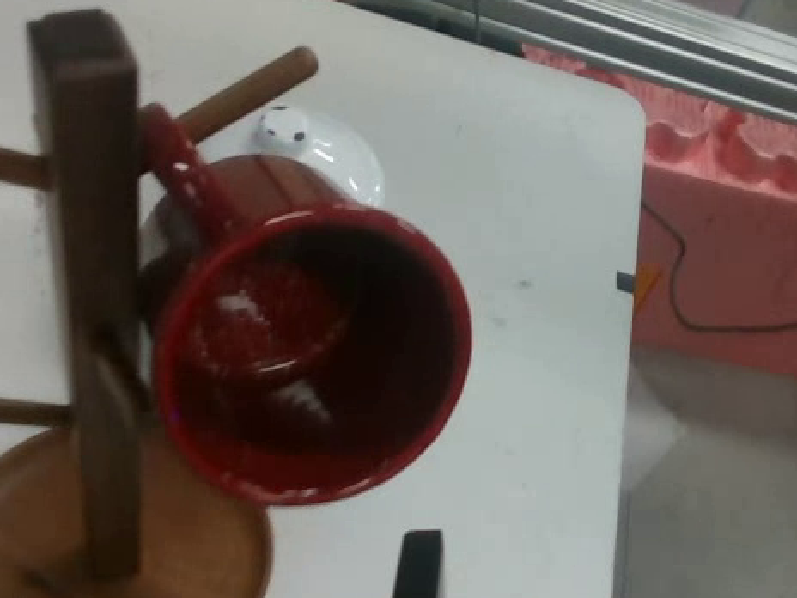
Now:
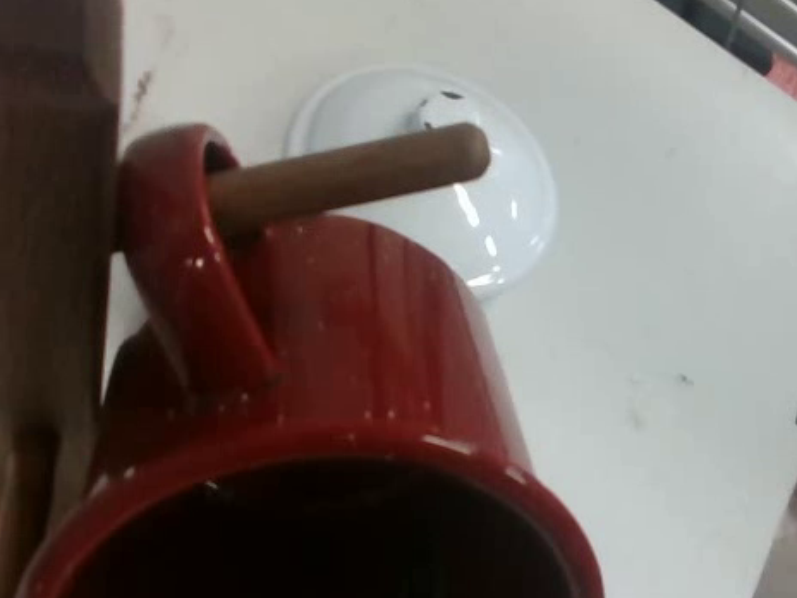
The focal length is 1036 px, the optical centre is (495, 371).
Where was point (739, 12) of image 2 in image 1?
[479, 19]
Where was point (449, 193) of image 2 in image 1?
hidden
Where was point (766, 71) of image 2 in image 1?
[519, 55]
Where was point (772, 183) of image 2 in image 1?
[543, 129]
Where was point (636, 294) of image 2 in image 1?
[469, 236]
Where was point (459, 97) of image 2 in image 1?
[286, 107]
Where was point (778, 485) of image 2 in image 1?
[619, 336]
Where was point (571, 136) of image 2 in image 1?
[379, 139]
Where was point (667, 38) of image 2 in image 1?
[427, 47]
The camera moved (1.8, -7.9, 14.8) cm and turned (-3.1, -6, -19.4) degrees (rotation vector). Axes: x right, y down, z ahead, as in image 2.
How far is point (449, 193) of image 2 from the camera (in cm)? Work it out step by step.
In image 1: hidden, so can't triangulate
Depth ≈ 39.6 cm
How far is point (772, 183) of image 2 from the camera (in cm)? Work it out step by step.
In image 1: (543, 129)
Lens distortion: small
Corrected for the turn = (543, 129) rotated by (3.1, 6, 19.4) degrees = (742, 115)
Parallax in y = 115 - 183 = -68 px
Pixels from centre = 115 - 371 = -256 px
Depth = (focal length × move down - pixels from centre × move ahead) / parallax = (1036 × (-7.9) - (-256) × 14.8) / (-68) = (-8184.4 - (-3788.8)) / (-68) = -4395.6 / (-68) = 64.6 cm
